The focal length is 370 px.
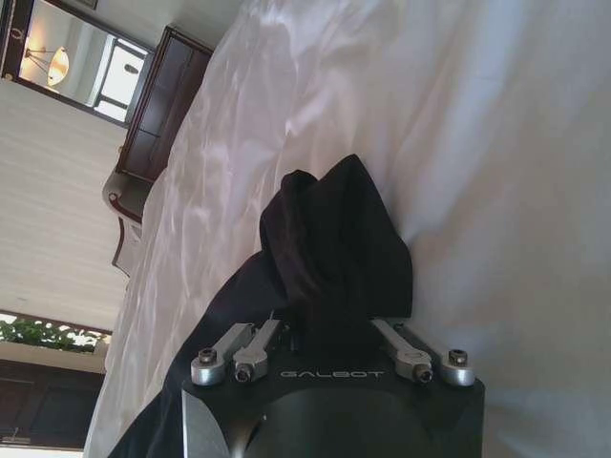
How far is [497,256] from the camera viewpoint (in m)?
0.136

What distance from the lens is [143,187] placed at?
10.412 feet

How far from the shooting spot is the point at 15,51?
2731mm

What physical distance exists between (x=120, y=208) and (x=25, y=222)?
4.334ft

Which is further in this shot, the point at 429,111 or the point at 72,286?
the point at 72,286

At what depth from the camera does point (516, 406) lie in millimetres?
116

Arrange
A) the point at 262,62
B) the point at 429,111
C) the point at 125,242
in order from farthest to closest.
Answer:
the point at 125,242
the point at 262,62
the point at 429,111

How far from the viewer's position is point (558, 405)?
4.17 inches

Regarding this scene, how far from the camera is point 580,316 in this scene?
0.351 feet

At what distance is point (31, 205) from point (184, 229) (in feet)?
11.567

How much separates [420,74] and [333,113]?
93mm

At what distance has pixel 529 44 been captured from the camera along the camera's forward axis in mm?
148

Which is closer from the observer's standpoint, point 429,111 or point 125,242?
point 429,111

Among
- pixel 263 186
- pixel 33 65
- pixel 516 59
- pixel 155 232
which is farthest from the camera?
pixel 33 65

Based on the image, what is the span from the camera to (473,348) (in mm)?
134

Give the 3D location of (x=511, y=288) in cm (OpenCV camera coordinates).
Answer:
(7.2, 1.9, 12.8)

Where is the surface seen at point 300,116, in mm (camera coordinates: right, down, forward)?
(-1, -110, 356)

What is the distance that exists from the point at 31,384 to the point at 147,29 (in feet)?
12.879

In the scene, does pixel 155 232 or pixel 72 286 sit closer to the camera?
pixel 155 232

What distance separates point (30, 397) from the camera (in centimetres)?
401.1

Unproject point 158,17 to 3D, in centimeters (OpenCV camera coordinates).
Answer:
(-110.3, -167.2, 288.1)

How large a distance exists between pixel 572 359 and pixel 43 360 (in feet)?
18.030

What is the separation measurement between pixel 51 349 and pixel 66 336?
35.4cm
